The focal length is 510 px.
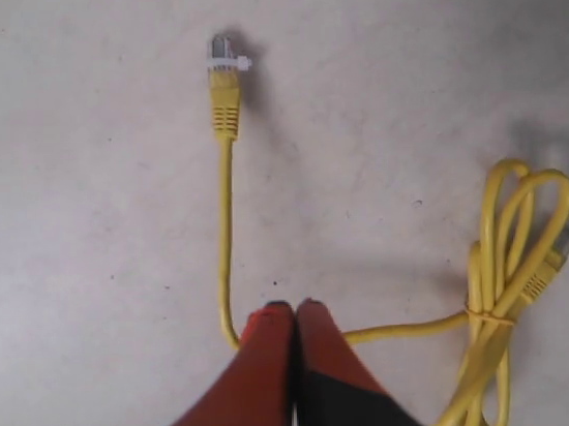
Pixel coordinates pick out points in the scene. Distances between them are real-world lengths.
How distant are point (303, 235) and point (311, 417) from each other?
0.469ft

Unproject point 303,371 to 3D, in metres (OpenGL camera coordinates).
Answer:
(0.003, -0.028, -0.091)

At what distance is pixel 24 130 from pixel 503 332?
0.204 metres

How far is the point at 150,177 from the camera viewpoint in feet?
0.681

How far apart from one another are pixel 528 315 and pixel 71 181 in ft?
0.672

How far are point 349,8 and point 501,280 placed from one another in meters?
0.123

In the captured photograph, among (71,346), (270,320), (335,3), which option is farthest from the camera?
(71,346)

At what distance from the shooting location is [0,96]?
197mm

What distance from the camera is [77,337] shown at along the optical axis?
22.2cm

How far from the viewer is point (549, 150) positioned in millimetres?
213

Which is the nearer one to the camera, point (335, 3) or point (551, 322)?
point (335, 3)

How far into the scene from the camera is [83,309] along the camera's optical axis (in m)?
0.219

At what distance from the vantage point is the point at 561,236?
0.221m

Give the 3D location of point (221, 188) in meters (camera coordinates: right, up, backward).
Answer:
(-0.024, 0.009, -0.192)

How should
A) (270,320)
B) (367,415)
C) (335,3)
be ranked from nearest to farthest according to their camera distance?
(367,415) → (270,320) → (335,3)

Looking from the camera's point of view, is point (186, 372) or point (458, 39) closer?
point (458, 39)

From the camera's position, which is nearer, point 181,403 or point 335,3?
point 335,3

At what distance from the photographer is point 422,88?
20.4 centimetres

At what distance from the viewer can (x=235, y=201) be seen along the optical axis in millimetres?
212

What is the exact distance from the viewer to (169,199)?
210mm

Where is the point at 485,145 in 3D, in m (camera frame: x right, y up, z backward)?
(0.083, 0.028, -0.211)

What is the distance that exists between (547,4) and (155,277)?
0.193 meters

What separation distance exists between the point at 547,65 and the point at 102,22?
0.575 ft
